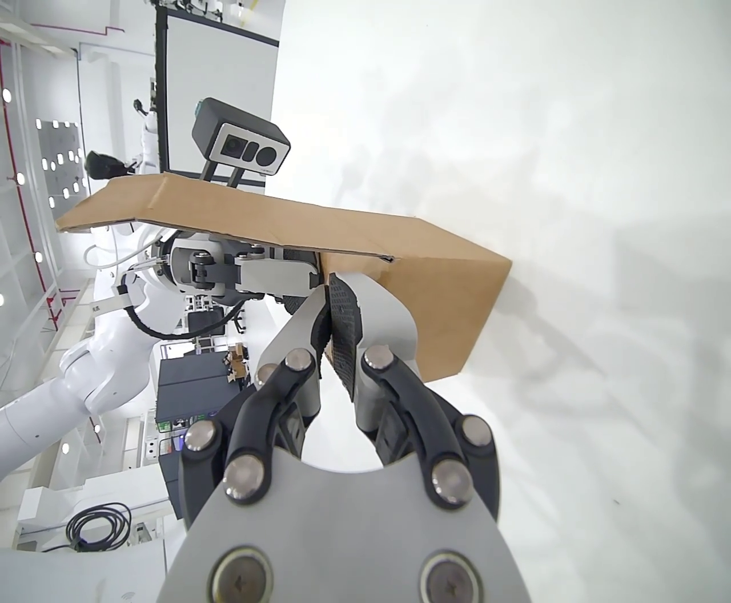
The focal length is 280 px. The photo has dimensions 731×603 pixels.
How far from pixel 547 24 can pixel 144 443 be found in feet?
21.998

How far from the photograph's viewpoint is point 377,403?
0.271 feet

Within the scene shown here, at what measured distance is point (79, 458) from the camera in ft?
15.679

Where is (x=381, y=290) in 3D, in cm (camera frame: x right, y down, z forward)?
(1.2, -0.1, 10.2)

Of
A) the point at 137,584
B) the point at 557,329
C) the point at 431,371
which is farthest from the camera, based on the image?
the point at 137,584

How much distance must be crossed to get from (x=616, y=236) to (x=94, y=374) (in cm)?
55.6

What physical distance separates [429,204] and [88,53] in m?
7.427

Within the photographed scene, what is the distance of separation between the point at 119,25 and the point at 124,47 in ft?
1.566

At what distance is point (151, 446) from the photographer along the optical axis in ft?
15.941

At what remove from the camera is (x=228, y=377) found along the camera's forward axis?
4.237 metres

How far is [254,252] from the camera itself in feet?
0.606

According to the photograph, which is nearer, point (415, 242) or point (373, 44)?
point (415, 242)

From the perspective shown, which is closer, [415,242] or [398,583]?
[398,583]

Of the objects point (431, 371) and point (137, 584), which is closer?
point (431, 371)

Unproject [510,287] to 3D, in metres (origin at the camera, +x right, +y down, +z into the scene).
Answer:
(0.088, -0.003, 0.145)

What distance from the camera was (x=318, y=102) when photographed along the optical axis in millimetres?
359

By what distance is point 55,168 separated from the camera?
459.8cm

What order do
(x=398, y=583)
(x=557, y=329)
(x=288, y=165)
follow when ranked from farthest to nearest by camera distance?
(x=288, y=165), (x=557, y=329), (x=398, y=583)

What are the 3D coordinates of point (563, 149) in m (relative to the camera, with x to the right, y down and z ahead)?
(0.099, -0.066, 0.117)

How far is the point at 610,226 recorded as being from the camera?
10.4 centimetres

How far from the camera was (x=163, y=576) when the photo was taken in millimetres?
286

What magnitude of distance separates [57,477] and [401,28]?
744.1cm

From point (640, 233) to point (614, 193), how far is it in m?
0.019
